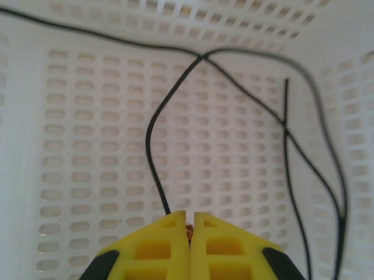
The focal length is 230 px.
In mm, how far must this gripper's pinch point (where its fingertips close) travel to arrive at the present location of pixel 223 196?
73

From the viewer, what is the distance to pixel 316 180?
17.3cm

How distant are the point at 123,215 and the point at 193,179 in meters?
0.050

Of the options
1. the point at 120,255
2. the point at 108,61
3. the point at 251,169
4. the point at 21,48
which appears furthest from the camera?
the point at 251,169

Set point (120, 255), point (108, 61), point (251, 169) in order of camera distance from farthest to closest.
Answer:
point (251, 169) → point (108, 61) → point (120, 255)

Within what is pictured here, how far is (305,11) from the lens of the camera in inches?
5.85

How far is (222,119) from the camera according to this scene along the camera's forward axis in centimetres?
16.9

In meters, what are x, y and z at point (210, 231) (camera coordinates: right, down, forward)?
(0.007, 0.030, 0.074)

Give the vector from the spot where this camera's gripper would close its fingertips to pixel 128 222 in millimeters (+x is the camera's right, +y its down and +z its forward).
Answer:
(-38, 16, 47)

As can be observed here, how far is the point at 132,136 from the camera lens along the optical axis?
147mm

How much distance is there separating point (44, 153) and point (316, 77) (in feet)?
0.637

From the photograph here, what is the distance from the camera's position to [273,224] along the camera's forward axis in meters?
0.172

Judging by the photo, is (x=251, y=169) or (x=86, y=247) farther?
(x=251, y=169)

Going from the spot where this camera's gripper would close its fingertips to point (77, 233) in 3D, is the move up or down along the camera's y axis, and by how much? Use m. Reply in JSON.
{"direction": "down", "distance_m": 0.019}

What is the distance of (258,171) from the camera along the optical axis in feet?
0.569

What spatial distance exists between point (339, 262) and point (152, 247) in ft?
0.498

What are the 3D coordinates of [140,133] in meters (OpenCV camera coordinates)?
(-0.030, -0.004, 0.149)

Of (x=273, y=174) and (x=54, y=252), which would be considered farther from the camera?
(x=273, y=174)

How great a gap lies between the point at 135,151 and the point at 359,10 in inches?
6.50

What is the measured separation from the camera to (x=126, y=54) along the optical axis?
0.152m

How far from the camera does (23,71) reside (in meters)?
0.125

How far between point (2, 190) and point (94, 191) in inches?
1.74

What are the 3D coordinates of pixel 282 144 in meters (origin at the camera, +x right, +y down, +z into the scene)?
(0.076, 0.004, 0.183)

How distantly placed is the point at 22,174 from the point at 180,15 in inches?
5.15

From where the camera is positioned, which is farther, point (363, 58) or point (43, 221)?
point (363, 58)

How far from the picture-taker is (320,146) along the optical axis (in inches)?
6.79

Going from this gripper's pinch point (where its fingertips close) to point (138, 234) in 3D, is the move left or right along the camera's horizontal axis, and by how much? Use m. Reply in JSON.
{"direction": "left", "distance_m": 0.017}
